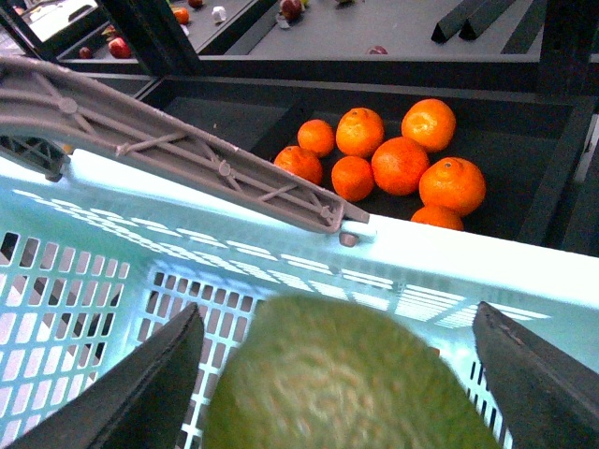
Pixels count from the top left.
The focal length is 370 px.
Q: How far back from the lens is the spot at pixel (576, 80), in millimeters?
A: 535 mm
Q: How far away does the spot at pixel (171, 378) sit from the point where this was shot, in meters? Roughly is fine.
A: 0.09 m
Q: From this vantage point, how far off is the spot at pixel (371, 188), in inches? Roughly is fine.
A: 25 in
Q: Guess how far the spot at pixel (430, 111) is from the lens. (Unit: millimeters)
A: 623 mm
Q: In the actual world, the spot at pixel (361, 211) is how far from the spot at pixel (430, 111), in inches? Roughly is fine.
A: 22 in
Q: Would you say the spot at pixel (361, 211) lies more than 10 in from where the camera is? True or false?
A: false
